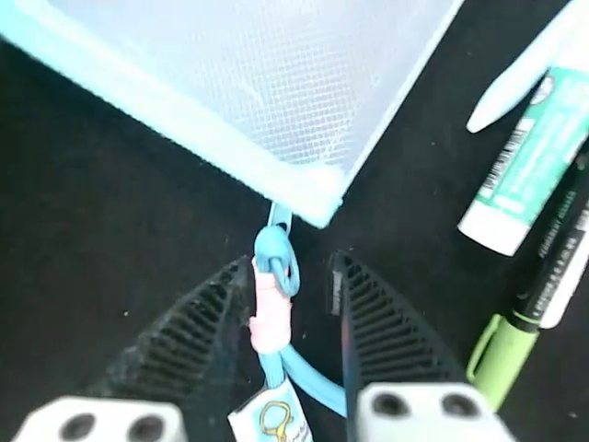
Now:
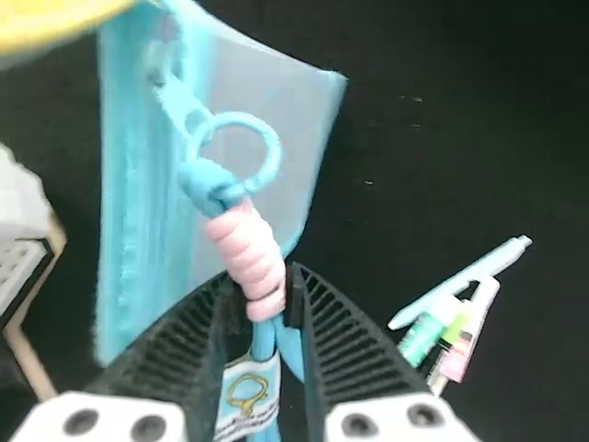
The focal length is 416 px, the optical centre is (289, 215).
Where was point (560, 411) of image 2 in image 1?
out of view
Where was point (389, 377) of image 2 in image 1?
on the gripper
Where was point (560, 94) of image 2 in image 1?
out of view
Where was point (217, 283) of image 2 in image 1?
on the gripper
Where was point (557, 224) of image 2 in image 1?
out of view
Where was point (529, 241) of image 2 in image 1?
out of view
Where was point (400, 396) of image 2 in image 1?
on the gripper
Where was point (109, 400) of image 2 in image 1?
on the gripper
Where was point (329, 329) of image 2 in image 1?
on the gripper
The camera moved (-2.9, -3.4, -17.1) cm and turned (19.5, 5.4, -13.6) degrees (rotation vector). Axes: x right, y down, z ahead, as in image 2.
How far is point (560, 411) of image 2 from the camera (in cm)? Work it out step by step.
Same point in image 1: out of view, so can't triangulate
Depth ≈ 33.9 cm
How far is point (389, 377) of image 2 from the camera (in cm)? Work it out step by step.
Same point in image 1: it moves with the camera, so can't triangulate
Depth ≈ 8.9 cm
